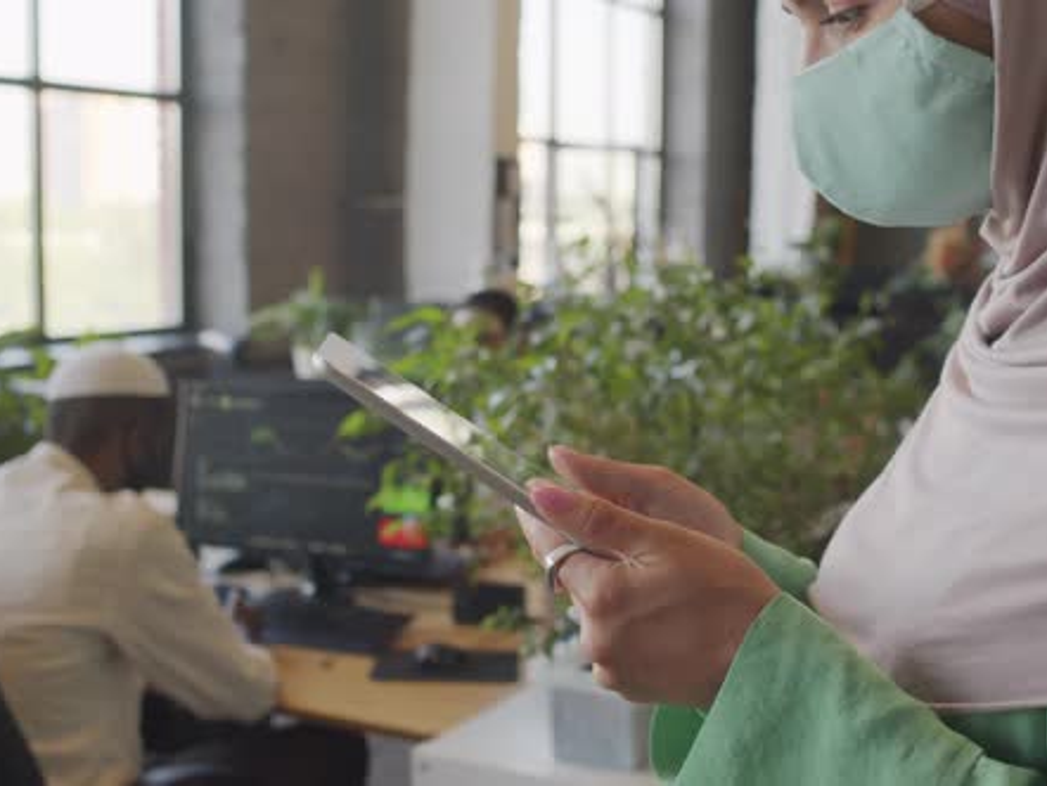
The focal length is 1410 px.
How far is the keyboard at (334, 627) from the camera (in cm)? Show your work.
Opposite edges: (257, 604), (409, 621)
Actual size ≈ 28.1 cm
Size in the image = √((409 - 257)² + (621 - 604)²) = 153 px
Distance = focal length × actual size / size in the image = 1410 × 28.1 / 153 = 259.0 cm
